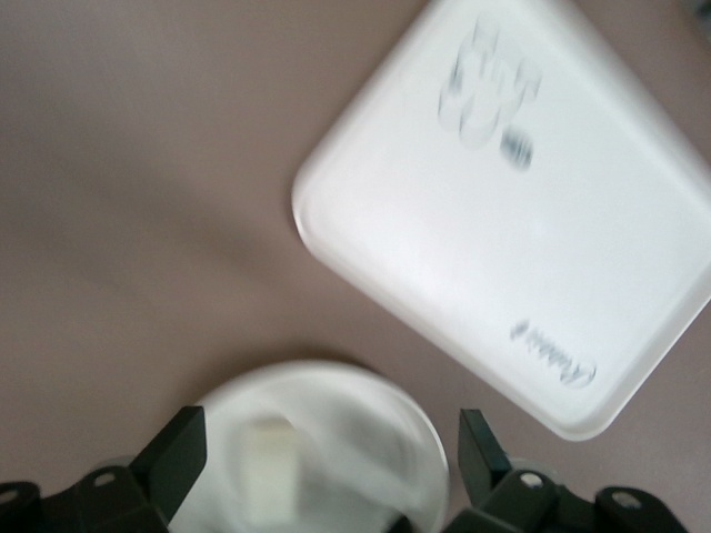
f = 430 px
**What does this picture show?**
It shows a white rectangular object and a round white dish on a brownish-grey surface, with black gripper fingers at the bottom.

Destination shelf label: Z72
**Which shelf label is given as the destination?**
The destination shelf label is Z72.

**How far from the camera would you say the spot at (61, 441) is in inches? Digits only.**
10.5

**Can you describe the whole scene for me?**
A blurry view from above shows a brownish-grey surface with a white, round-cornered rectangular object at the upper right, which has faint grey markings on it. Below it is a round white dish with a pale, blocky shape in it. Black gripper fingers reach in from the bottom edge.

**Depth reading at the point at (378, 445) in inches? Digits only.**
11.9

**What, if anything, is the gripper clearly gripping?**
The gripper doesn't appear to be gripping anything, as its fingers are apart.

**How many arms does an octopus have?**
Eight arms

